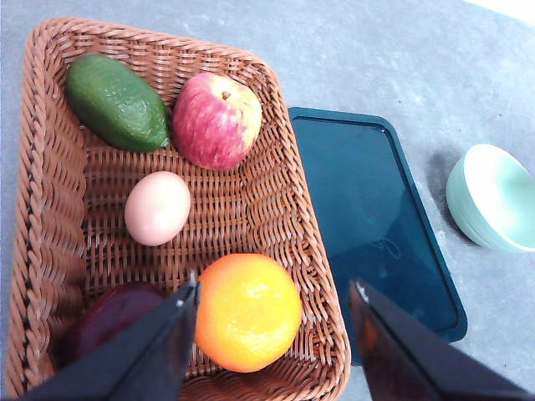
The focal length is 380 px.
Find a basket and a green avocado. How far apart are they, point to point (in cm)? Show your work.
Basket: at (75, 250), depth: about 25.8 cm
Green avocado: at (112, 100), depth: about 27.4 cm
Difference across the image: about 10.7 cm
Depth difference = 27.4 - 25.8 = 1.6 cm
Total distance = sqrt(difference across the image^2 + depth difference^2) = sqrt(10.7^2 + 1.6^2) = 10.8 cm
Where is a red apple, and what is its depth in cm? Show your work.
Location: (218, 112)
Opposite edges: (194, 162), (235, 81)
Size in the image = sqrt((235 - 194)^2 + (162 - 81)^2) = 91 px
Physical size: about 7.5 cm
Distance from the camera = focal length * physical size / size in the image = 380 * 7.5 / 91 = 31.3 cm
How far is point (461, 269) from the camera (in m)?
0.44
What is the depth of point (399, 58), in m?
0.58
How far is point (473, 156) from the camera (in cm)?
50.4
